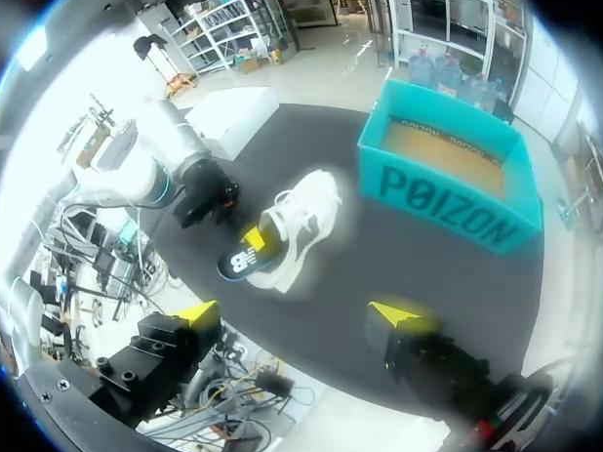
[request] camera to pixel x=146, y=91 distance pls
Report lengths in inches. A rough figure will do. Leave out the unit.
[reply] 108
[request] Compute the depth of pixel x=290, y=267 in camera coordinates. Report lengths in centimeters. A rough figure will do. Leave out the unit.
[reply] 38
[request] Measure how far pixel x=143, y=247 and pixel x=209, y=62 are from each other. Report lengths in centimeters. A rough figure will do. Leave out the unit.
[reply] 454
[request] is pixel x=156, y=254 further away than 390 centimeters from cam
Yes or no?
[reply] no
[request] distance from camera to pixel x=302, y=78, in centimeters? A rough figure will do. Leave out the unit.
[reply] 217
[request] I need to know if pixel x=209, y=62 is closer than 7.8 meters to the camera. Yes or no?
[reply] yes
